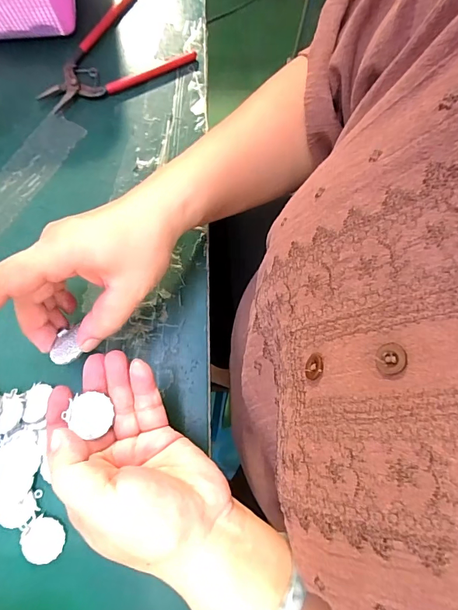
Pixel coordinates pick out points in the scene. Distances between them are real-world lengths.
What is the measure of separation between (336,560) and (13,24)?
1.602 ft

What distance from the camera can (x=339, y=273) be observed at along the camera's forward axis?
0.18 metres

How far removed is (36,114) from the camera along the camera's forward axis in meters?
0.35

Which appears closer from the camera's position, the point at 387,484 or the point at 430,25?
the point at 387,484

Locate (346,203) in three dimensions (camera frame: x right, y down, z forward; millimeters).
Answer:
(58, -50, 186)

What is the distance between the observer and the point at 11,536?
0.866 ft

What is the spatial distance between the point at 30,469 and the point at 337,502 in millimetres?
218

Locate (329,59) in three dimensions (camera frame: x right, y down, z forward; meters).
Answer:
(0.068, -0.165, 0.254)

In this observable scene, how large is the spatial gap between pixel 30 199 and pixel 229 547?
0.31 m

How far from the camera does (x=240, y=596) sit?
0.19m

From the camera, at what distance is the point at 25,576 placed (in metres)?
0.26

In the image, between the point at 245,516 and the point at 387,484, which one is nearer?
the point at 387,484

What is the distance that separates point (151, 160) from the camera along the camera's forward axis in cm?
34.8

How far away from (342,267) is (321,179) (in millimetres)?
59

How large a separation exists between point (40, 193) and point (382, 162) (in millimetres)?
288

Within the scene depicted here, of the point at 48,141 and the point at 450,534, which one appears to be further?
the point at 48,141

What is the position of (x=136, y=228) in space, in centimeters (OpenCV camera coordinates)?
(-5.6, -4.6, 23.0)

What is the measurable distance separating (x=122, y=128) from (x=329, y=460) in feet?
1.10

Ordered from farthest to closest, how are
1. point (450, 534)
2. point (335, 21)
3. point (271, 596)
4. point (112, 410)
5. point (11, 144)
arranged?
1. point (11, 144)
2. point (335, 21)
3. point (112, 410)
4. point (271, 596)
5. point (450, 534)

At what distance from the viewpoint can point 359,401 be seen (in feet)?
0.53

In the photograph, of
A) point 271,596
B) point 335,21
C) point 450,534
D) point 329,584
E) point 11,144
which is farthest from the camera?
point 11,144

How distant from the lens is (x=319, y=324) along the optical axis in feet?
0.61

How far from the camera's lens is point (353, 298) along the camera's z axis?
0.576 ft
